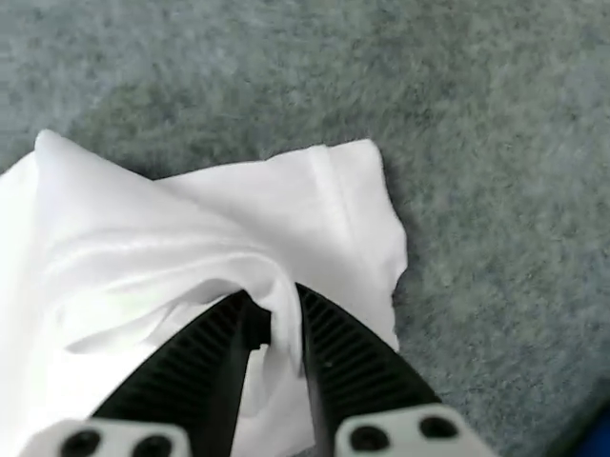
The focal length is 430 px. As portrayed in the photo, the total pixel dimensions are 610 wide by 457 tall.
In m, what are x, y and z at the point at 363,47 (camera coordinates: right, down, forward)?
(0.027, -0.070, 0.172)

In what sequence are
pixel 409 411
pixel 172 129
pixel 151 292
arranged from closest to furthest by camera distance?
1. pixel 409 411
2. pixel 151 292
3. pixel 172 129

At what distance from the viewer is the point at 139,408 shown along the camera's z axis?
0.267 feet

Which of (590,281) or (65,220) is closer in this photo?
(65,220)

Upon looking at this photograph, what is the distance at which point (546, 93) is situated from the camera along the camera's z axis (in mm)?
180

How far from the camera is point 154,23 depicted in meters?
0.164

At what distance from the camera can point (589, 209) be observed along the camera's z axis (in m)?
0.188

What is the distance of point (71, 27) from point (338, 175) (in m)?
0.114

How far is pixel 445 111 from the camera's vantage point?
0.582 feet

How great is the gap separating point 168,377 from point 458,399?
147mm

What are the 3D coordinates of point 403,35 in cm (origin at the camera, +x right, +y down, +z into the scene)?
(4.3, -7.4, 17.3)

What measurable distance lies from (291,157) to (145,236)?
5.9 cm

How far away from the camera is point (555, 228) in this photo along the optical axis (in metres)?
0.187

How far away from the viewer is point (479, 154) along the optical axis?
18.1 cm

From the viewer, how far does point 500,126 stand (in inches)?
7.09

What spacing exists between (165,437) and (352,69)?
0.479ft

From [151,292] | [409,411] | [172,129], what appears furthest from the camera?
[172,129]

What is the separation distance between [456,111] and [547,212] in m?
0.059

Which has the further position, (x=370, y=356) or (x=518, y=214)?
(x=518, y=214)

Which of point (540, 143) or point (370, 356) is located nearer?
point (370, 356)

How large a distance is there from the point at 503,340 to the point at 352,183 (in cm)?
10.0

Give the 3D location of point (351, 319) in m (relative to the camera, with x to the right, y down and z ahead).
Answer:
(0.014, 0.024, 0.109)

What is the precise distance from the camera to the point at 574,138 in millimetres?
184
